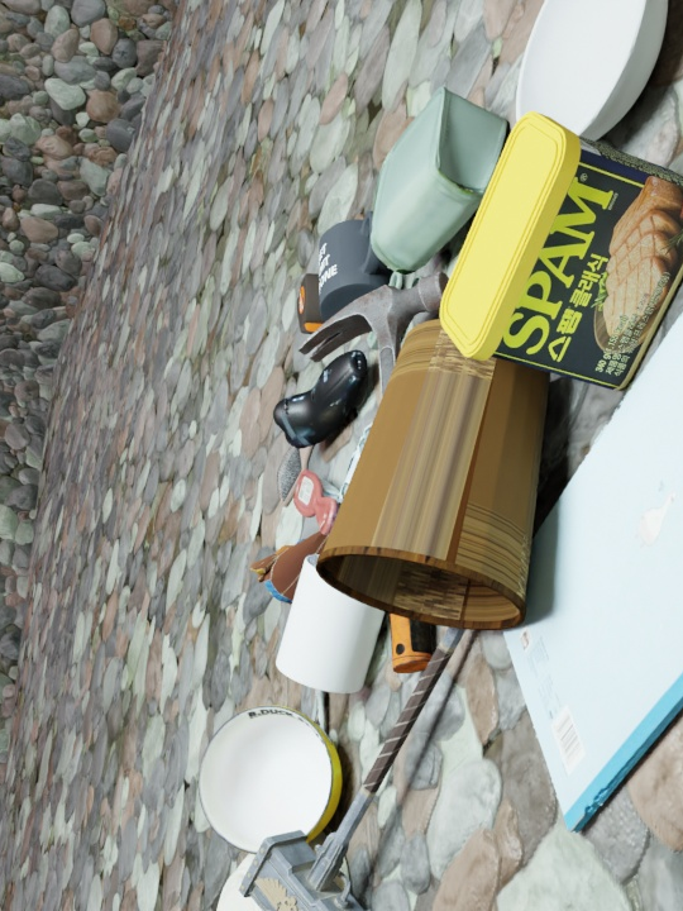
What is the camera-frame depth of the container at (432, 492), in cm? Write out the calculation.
Opposite edges: (510, 361), (408, 617)
True span parallel to the image plane ≈ 17.7 cm
Apparent span = √((510 − 408)² + (617 − 361)²) = 276 px
Focal length ≈ 1160 px
Distance = focal length × true span / apparent span = 1160 × 17.7 / 276 = 74.4 cm
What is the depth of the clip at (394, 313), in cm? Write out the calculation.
Opposite edges: (387, 284), (387, 358)
True span parallel to the image plane ≈ 6.6 cm
Apparent span = 358 − 284 = 74 px
Distance = focal length × true span / apparent span = 1160 × 6.6 / 74 = 103.5 cm
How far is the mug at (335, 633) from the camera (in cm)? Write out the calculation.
Opposite edges: (316, 557), (281, 674)
True span parallel to the image plane ≈ 10.0 cm
Apparent span = √((316 − 281)² + (674 − 557)²) = 122 px
Distance = focal length × true span / apparent span = 1160 × 10.0 / 122 = 95.1 cm
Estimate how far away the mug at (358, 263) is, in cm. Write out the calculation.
Opposite edges: (329, 228), (358, 298)
True span parallel to the image plane ≈ 6.8 cm
Apparent span = √((358 − 329)² + (298 − 228)²) = 76 px
Distance = focal length × true span / apparent span = 1160 × 6.8 / 76 = 103.8 cm
